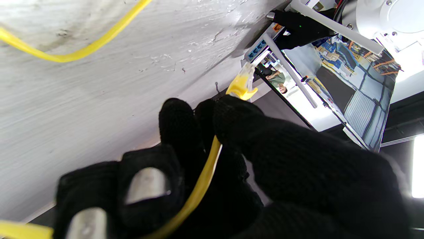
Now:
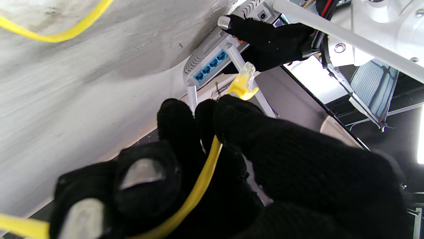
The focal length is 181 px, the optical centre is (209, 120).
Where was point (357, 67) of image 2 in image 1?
[349, 99]
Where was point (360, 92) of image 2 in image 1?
[354, 123]
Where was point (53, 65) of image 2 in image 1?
[56, 83]
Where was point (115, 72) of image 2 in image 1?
[117, 92]
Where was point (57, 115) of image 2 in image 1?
[52, 132]
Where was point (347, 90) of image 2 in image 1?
[341, 120]
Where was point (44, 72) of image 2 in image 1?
[46, 89]
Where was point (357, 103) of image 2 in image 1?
[351, 133]
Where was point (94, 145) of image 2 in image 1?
[85, 163]
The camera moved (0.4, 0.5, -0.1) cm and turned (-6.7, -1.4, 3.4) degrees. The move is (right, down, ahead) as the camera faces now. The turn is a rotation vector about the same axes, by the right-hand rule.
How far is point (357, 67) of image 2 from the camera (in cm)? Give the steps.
Same point in image 1: (349, 99)
Lens distortion: small
Without the rotation = (349, 99) rotated by (6.7, 1.4, -3.4) degrees = (357, 68)
Shift in y = 68 − 67 = 1 px, too small to triangulate
Estimated depth ≈ 160.5 cm
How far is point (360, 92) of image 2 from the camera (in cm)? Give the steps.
Same point in image 1: (354, 123)
Lens distortion: small
Without the rotation = (354, 123) rotated by (6.7, 1.4, -3.4) degrees = (362, 93)
Shift in x = 362 − 360 = 2 px, too small to triangulate
Estimated depth ≈ 149.4 cm
